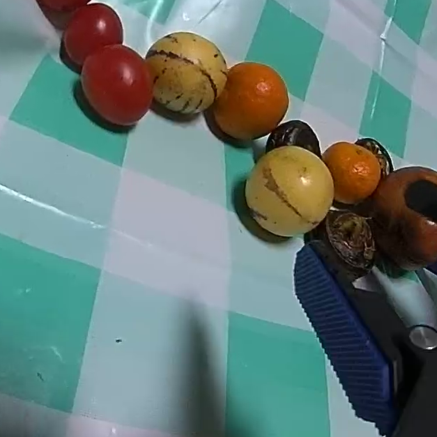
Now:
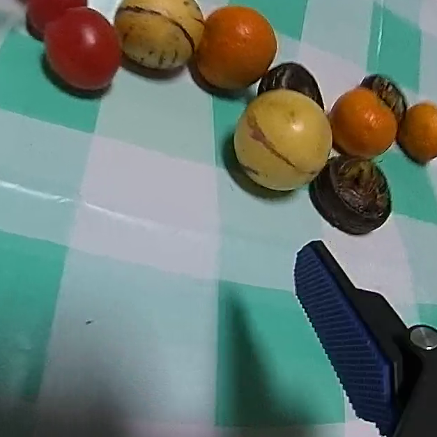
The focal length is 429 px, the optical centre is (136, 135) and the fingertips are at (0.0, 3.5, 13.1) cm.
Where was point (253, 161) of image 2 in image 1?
[264, 208]
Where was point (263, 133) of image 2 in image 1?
[277, 184]
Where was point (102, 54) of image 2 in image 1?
[137, 93]
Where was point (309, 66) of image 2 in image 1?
[312, 125]
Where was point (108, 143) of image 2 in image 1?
[134, 176]
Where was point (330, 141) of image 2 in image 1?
[331, 195]
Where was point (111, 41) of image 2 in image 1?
[145, 81]
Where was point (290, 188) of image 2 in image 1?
[291, 235]
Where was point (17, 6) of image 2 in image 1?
[53, 33]
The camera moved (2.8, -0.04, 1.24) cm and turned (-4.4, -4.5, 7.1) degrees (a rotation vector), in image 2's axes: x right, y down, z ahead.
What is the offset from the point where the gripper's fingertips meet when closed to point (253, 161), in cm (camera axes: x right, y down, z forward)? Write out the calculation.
Same point in image 1: (264, 208)
Lens distortion: small
Corrected for the turn = (264, 208) rotated by (4.4, 4.5, -7.1) degrees = (307, 157)
Disparity in x = 307 - 253 = 54 px
Pixels from centre = 307 - 136 = 171 px
Depth = (focal length * move right - pixels from centre * move ahead) / disparity = (429 * 2.8 - 171 * 1.24) / 54 = (1201.2 - 212.04) / 54 = 989.16 / 54 = 18.3 cm
Right of the camera = (x - centre x) * depth / focal length = (253 - 136) * 18.3 / 429 = 5.0 cm
Down from the camera = (y - centre y) * depth / focal length = (161 - 135) * 18.3 / 429 = 1.1 cm
Offset = (right, down, depth) - fingertips = (5.0, 1.1, 18.3) - (0.0, 3.5, 13.1) = (5.0, -2.4, 5.2) cm
Between the fingers? no
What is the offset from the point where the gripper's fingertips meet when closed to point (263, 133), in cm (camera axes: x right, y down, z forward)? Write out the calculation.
Same point in image 1: (277, 184)
Lens distortion: small
Corrected for the turn = (277, 184) rotated by (4.4, 4.5, -7.1) degrees = (318, 132)
Disparity in x = 318 - 263 = 55 px
Pixels from centre = 318 - 136 = 182 px
Depth = (focal length * move right - pixels from centre * move ahead) / disparity = (429 * 2.8 - 182 * 1.24) / 55 = (1201.2 - 225.68) / 55 = 975.52 / 55 = 17.7 cm
Right of the camera: about 5.4 cm
Down from the camera: about -0.1 cm
Offset = (right, down, depth) - fingertips = (5.4, -0.1, 17.7) - (0.0, 3.5, 13.1) = (5.4, -3.6, 4.6) cm
Between the fingers? no
